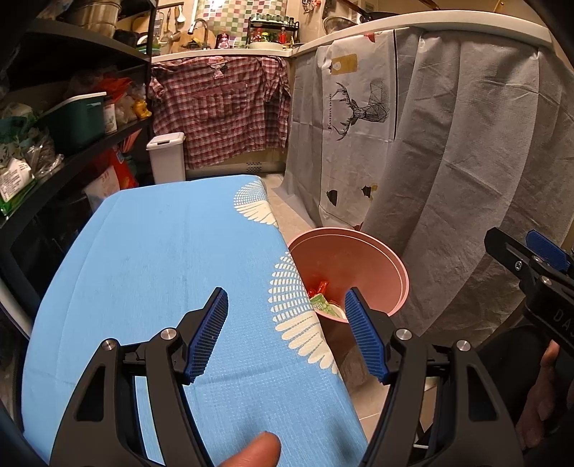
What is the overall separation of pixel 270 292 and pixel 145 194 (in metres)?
0.448

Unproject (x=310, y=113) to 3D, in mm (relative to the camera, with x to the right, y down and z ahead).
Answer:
(100, -522, 857)

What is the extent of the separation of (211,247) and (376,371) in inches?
13.18

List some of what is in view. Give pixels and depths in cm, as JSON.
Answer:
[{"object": "blue cloth", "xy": [161, 258], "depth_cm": 32.4}, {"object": "trash", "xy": [319, 297], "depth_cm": 51.3}, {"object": "bin", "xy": [362, 258], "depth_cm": 49.5}]

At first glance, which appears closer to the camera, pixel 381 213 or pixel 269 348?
pixel 269 348

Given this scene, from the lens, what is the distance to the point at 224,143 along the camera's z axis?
3.905 ft

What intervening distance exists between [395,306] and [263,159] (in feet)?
4.194

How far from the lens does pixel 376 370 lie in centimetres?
6.8

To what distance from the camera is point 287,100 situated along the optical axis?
1.117 meters

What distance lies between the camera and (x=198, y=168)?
4.206 ft

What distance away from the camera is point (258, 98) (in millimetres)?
1090

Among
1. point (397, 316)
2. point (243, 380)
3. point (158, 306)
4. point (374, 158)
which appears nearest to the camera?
point (243, 380)

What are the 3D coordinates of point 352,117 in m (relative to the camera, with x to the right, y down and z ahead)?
(0.185, -0.329, 0.544)

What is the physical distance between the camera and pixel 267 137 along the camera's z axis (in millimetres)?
1263

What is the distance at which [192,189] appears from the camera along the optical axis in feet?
1.730

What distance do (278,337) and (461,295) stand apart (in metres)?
0.332

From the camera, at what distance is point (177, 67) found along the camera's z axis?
2.721ft

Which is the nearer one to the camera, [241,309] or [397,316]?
[241,309]
